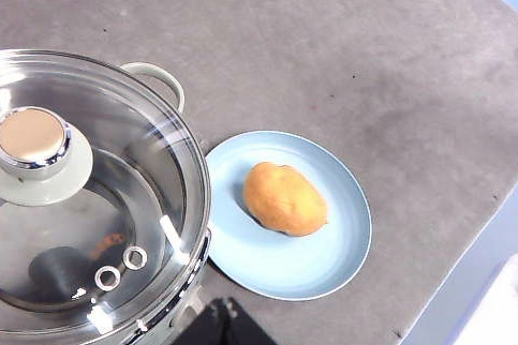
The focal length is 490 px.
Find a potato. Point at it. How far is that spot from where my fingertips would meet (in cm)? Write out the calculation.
Where the fingertips would meet: at (223, 314), depth ≈ 13.3 cm
Potato: at (284, 197), depth ≈ 49.2 cm
Forward = object depth − fingertip depth = 49.2 − 13.3 = 35.9 cm
Right of the fingertips ≈ 6.2 cm
Down from the fingertips ≈ -4.6 cm
Straight-line distance = √(forward² + right² + down²) = √(35.9² + 6.2² + (-4.6)²) = 36.7 cm
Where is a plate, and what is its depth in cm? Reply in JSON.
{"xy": [329, 254], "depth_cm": 52.3}
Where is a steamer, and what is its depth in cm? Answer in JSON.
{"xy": [157, 333], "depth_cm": 36.8}
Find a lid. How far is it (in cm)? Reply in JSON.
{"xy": [34, 189], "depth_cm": 31.1}
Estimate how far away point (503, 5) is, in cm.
81.2
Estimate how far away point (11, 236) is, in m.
0.432
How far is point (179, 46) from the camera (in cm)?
62.1
